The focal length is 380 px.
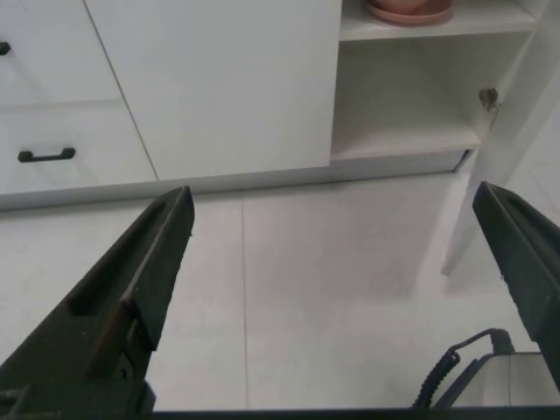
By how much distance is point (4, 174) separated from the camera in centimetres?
83.4

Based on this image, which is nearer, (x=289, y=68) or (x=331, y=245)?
(x=289, y=68)

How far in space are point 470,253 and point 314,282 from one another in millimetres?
368

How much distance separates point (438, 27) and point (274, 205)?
1.705 ft

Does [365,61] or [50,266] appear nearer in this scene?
[50,266]

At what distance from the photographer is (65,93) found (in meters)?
0.698

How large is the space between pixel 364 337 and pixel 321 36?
0.559m

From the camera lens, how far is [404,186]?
0.984 metres

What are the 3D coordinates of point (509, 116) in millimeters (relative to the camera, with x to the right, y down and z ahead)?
(494, -203, 788)

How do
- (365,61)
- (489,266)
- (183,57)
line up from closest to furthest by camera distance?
1. (183,57)
2. (489,266)
3. (365,61)

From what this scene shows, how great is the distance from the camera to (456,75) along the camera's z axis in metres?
0.977

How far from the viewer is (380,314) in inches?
30.02

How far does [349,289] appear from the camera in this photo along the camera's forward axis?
2.625 feet

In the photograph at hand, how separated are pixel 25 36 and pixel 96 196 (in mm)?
424

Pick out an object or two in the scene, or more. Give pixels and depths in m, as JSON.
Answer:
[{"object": "floor", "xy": [309, 268], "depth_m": 0.838}]

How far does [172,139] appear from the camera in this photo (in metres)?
0.789

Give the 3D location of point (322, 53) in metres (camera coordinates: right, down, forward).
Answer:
(0.076, -0.276, 0.671)

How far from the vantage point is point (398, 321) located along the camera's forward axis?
0.752 meters
